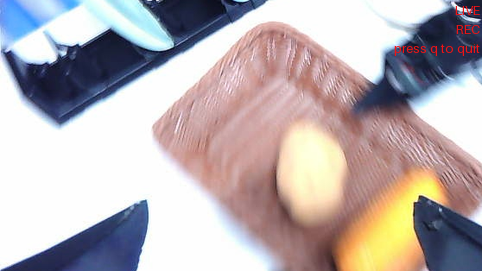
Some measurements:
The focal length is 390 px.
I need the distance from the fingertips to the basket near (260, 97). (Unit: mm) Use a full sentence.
The basket near (260, 97) lies roughly 413 millimeters from the fingertips.

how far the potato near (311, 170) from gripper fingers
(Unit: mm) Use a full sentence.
Measured from the fingertips, the potato near (311, 170) is 281 millimeters away.

